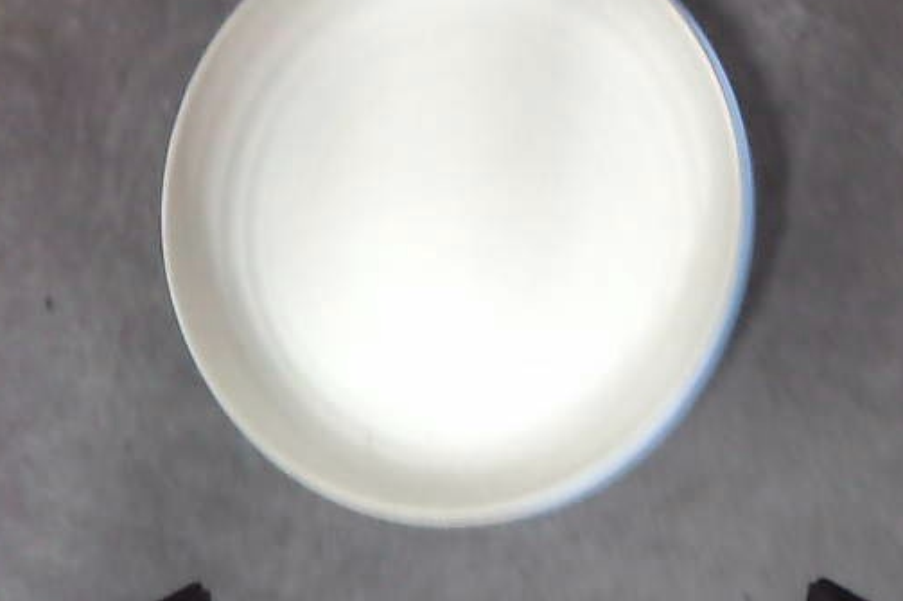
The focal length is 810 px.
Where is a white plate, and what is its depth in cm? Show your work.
Position in the image: (460, 205)
Endpoints: (166, 255), (747, 255)
Size in pixels = 747 - 166 = 581 px
Actual size ≈ 22.0 cm
Depth = focal length × actual size / size in pixels = 810 × 22.0 / 581 = 30.7 cm
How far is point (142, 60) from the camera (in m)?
0.35
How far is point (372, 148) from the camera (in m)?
0.30
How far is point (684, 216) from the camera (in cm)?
27.3
